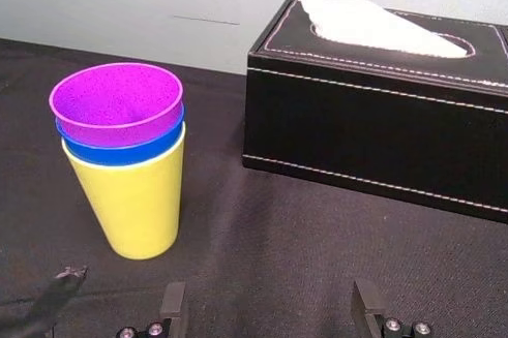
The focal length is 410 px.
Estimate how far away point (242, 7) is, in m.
0.654
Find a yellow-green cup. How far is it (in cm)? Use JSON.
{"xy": [132, 197], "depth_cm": 20.9}
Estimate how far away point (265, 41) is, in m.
0.277
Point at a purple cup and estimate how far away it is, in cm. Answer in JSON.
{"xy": [114, 104], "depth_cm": 22.9}
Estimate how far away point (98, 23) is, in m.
0.747
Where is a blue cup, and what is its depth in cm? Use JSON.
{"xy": [108, 156], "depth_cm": 18.8}
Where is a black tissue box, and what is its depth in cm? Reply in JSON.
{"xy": [466, 134], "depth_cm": 25.0}
